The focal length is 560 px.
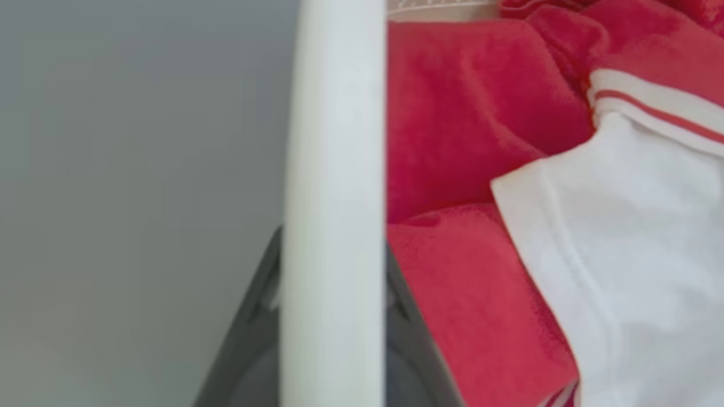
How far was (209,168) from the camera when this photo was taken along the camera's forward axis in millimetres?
276

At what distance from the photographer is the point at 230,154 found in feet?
0.92

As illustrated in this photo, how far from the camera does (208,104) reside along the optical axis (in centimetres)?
29.0

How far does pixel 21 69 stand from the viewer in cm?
29.0

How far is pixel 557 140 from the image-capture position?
0.18m

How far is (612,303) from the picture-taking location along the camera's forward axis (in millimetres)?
178

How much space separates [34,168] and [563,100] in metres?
0.26

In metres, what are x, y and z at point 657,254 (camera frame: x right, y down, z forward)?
(0.091, 0.016, 0.180)

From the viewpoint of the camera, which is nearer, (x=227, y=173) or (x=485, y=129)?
(x=485, y=129)

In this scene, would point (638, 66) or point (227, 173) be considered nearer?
point (638, 66)

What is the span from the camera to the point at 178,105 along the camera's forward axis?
11.44 inches

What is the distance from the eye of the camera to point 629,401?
7.38 inches

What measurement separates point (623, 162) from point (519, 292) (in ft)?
0.16

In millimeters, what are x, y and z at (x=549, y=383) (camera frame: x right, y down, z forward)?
(57, 55, 175)

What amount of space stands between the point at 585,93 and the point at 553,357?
0.08m

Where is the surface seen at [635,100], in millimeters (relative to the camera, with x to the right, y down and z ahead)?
(80, -31, 171)

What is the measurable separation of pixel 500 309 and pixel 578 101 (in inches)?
2.73

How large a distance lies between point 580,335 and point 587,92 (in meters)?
0.08

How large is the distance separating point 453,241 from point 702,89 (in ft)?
0.31

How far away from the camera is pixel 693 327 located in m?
0.19
